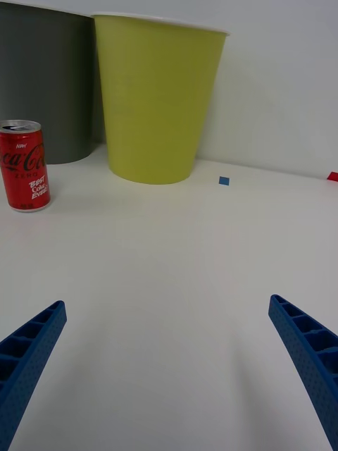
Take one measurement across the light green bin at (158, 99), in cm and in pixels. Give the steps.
True size ≈ 22.9 cm
Edge pixels: (130, 180), (161, 19)
Apparent size = √((161 - 130)² + (180 - 19)²) = 164 px
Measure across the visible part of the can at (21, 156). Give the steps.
True size ≈ 11.0 cm
Edge pixels: (17, 120), (28, 210)
Apparent size = √((28 - 17)² + (210 - 120)²) = 91 px
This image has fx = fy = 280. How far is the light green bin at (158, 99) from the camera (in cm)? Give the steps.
Depth = focal length · true size / apparent size = 280 · 22.9 / 164 = 39.1 cm
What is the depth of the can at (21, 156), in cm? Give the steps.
Depth = focal length · true size / apparent size = 280 · 11.0 / 91 = 33.8 cm
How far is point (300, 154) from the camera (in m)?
0.575
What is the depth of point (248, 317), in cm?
25.0
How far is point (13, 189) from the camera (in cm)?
33.4
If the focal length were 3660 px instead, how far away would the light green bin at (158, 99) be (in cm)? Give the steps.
Depth = focal length · true size / apparent size = 3660 · 22.9 / 164 = 511.1 cm
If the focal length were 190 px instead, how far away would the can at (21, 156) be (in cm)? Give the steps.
Depth = focal length · true size / apparent size = 190 · 11.0 / 91 = 23.0 cm
